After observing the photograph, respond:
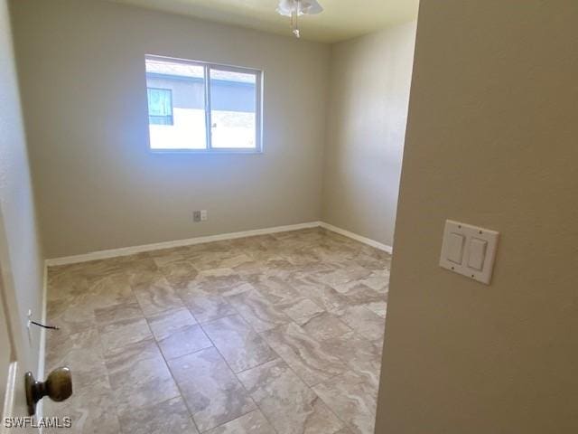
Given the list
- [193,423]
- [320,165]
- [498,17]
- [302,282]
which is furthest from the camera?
[320,165]

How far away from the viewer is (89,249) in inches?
135

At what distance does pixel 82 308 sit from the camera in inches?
98.7

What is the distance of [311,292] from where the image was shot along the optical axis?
114 inches

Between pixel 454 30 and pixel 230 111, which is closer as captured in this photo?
pixel 454 30

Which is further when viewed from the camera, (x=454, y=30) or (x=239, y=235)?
(x=239, y=235)

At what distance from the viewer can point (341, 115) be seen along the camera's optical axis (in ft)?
14.5

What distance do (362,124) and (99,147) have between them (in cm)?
297

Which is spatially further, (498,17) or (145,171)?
(145,171)

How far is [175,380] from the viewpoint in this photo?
1817 millimetres

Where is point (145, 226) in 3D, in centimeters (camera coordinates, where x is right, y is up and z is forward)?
(-160, -11, 371)

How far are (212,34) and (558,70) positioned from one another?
3777mm

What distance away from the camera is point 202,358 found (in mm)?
2004

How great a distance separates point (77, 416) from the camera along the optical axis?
1.57 m

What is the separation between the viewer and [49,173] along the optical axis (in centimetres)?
314

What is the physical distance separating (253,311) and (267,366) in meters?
0.64

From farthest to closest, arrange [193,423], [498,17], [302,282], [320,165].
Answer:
1. [320,165]
2. [302,282]
3. [193,423]
4. [498,17]

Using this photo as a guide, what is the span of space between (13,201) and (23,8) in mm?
2220

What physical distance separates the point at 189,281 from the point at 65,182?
5.18ft

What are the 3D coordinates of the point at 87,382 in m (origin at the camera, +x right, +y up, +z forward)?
(-1.09, -0.89, 1.79)

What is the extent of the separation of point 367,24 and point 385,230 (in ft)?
7.53

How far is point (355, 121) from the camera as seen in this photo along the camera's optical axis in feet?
13.9

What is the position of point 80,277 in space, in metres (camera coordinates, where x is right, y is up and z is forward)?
(-1.91, -0.55, 3.04)
